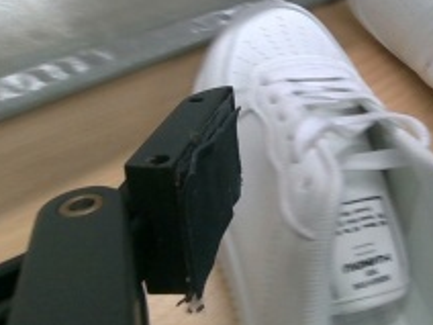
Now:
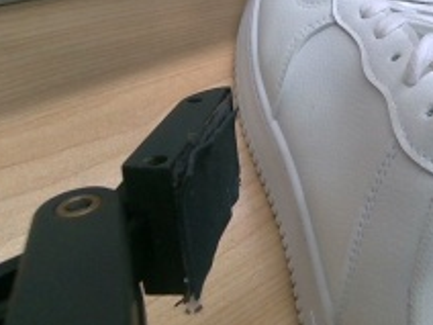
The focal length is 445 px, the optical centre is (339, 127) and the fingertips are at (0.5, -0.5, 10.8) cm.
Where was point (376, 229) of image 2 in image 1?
[276, 287]
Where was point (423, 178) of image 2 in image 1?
[301, 241]
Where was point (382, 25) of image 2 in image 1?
[285, 109]
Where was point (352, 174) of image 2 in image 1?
[262, 241]
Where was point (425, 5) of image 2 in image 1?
[332, 81]
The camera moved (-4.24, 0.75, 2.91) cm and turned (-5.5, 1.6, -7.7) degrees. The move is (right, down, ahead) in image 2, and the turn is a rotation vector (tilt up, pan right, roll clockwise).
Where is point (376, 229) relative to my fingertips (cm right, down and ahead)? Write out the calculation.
Match in image 1: (276, 287)
Lens distortion: small
Without the rotation = (276, 287) rotated by (5.5, -1.6, 7.7) degrees = (248, 231)
Shift in x = 248 - 376 = -128 px
Pixels from centre = 248 - 339 = -91 px
Depth = (focal length * move right - pixels from centre * move ahead) / shift = (445 * (-4.24) - (-91) * 2.91) / (-128) = (-1886.8 - (-264.81)) / (-128) = -1621.99 / (-128) = 12.7 cm
Right of the camera = (x - centre x) * depth / focal length = (376 - 339) * 12.7 / 445 = 1.1 cm
Down from the camera = (y - centre y) * depth / focal length = (229 - 127) * 12.7 / 445 = 2.9 cm
Offset = (right, down, depth) - fingertips = (1.1, 2.9, 12.7) - (0.5, -0.5, 10.8) = (0.6, 3.4, 1.9) cm
Between the fingers? no
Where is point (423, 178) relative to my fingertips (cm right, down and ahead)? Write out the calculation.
Match in image 1: (301, 241)
Lens distortion: small
Without the rotation = (301, 241) rotated by (5.5, -1.6, 7.7) degrees = (277, 190)
Shift in x = 277 - 423 = -146 px
Pixels from centre = 277 - 339 = -62 px
Depth = (focal length * move right - pixels from centre * move ahead) / shift = (445 * (-4.24) - (-62) * 2.91) / (-146) = (-1886.8 - (-180.42)) / (-146) = -1706.38 / (-146) = 11.7 cm
Right of the camera = (x - centre x) * depth / focal length = (423 - 339) * 11.7 / 445 = 2.2 cm
Down from the camera = (y - centre y) * depth / focal length = (178 - 127) * 11.7 / 445 = 1.3 cm
Offset = (right, down, depth) - fingertips = (2.2, 1.3, 11.7) - (0.5, -0.5, 10.8) = (1.7, 1.8, 0.9) cm
Between the fingers? no
